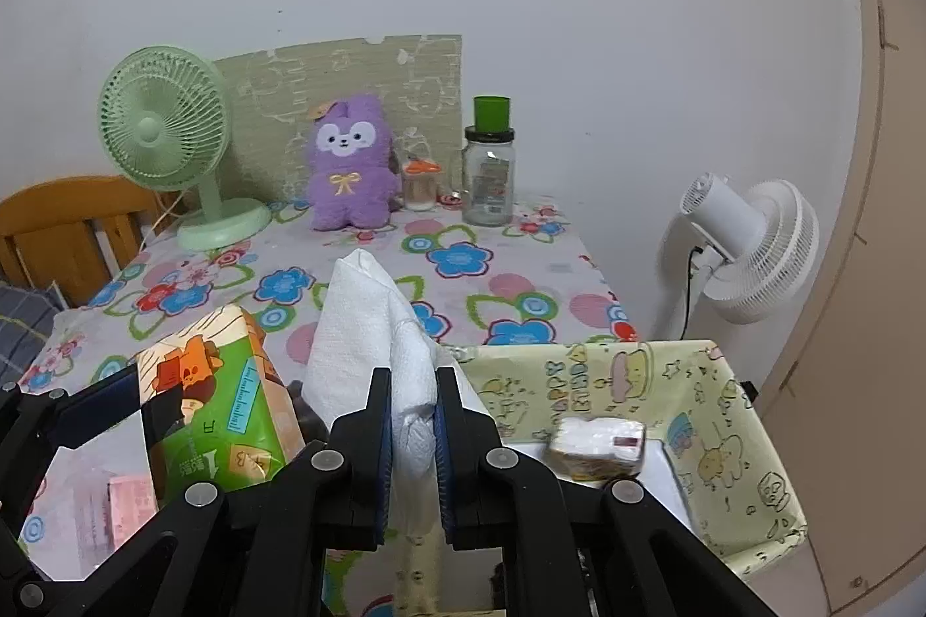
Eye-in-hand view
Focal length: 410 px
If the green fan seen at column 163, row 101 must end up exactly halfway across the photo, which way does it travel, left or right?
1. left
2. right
2.
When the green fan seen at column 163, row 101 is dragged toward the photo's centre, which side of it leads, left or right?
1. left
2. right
2.
